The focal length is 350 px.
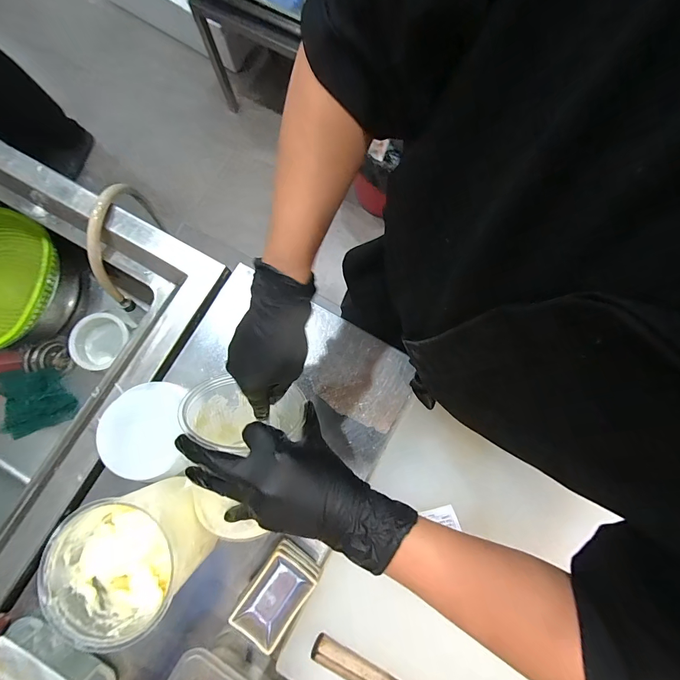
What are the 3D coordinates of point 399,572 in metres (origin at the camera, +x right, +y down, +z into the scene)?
(0.047, 0.184, 0.273)

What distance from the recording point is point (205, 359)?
1.621 ft

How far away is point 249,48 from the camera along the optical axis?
149.9 centimetres

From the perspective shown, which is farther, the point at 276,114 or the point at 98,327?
the point at 276,114

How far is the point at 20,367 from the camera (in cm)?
80.9

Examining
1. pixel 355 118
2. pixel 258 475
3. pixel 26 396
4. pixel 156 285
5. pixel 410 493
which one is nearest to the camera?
pixel 355 118

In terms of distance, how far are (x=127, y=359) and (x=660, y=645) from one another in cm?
58.5

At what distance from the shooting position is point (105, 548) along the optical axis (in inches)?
14.24

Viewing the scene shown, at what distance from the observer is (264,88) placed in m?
1.56

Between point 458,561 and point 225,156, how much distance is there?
1634mm

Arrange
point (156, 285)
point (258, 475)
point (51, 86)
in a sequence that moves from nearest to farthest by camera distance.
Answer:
point (258, 475) → point (156, 285) → point (51, 86)

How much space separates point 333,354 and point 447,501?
0.763 ft

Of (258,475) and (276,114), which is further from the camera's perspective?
(276,114)

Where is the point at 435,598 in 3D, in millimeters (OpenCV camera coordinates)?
(71, 193, 258)

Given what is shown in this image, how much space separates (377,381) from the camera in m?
0.48

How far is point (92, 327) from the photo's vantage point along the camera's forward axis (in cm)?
79.5

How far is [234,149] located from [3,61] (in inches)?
30.51

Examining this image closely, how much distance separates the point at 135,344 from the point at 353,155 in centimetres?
42.1

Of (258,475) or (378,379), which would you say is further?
(378,379)

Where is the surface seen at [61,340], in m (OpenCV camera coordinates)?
(-0.669, 0.002, 0.832)

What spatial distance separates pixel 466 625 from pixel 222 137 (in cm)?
173.7

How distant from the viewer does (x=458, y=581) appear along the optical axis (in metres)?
0.25

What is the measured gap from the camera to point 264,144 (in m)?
1.51
